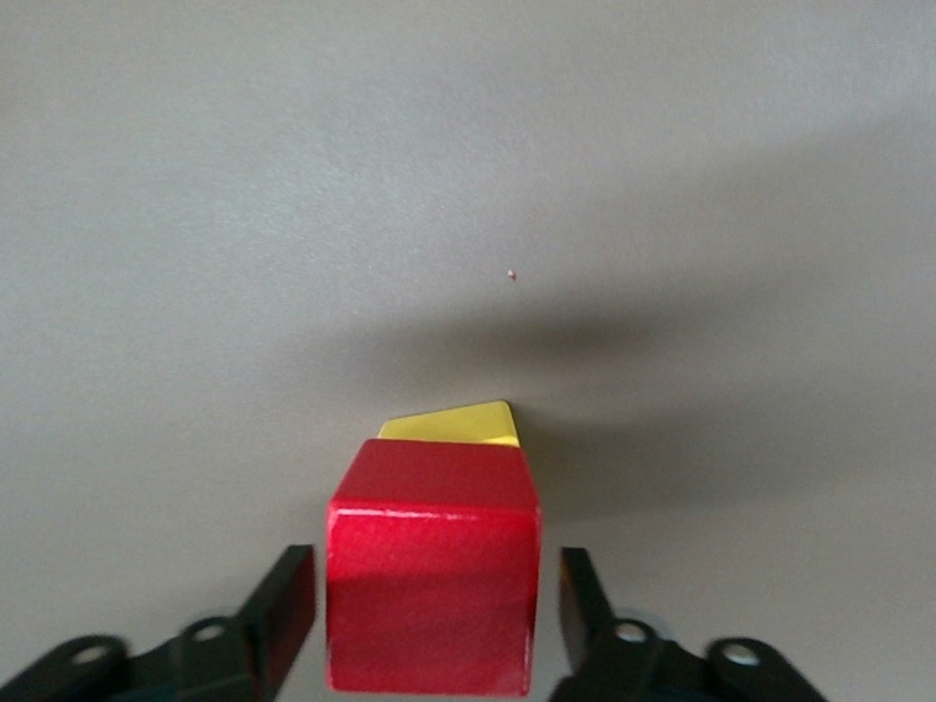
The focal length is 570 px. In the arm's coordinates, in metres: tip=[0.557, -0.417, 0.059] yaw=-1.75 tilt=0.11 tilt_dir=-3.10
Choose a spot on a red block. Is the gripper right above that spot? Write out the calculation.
Red block: pixel (432, 585)
Going straight down, the gripper lands at: (437, 571)
Error right in the picture ≈ 0.000 m
Error up in the picture ≈ 0.015 m (measured parallel to the ground, though from here the point appears below the landing spot)
Picture right, in the arm's axes = (cos(yaw), sin(yaw)) = (cos(-1.75), sin(-1.75)) = (-0.178, -0.984)
Picture up, in the arm's axes = (-sin(yaw), cos(yaw)) = (0.984, -0.178)
Move = error right * picture right + error up * picture up = 0.000 * (-0.178, -0.984) + 0.015 * (0.984, -0.178) = (0.015, -0.003) m
Target = tip + move = (0.557, -0.417) + (0.015, -0.003) = (0.572, -0.420) m
Distance to move = sqrt(0.015^2 + (-0.003)^2) = 0.015 m
Lined up (within 0.02 m)? 0.015 < 0.02, so yes
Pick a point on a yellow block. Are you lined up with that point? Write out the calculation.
Yellow block: pixel (451, 424)
Going straight down, the gripper lands at: (437, 571)
Error right in the picture ≈ 0.004 m
Error up in the picture ≈ 0.027 m
Picture right, in the arm's axes = (cos(yaw), sin(yaw)) = (cos(-1.75), sin(-1.75)) = (-0.178, -0.984)
Picture up, in the arm's axes = (-sin(yaw), cos(yaw)) = (0.984, -0.178)
Move = error right * picture right + error up * picture up = 0.004 * (-0.178, -0.984) + 0.027 * (0.984, -0.178) = (0.026, -0.009) m
Target = tip + move = (0.557, -0.417) + (0.026, -0.009) = (0.583, -0.426) m
Distance to move = sqrt(0.026^2 + (-0.009)^2) = 0.028 m
Lined up (within 0.02 m)? 0.028 >= 0.02, so no
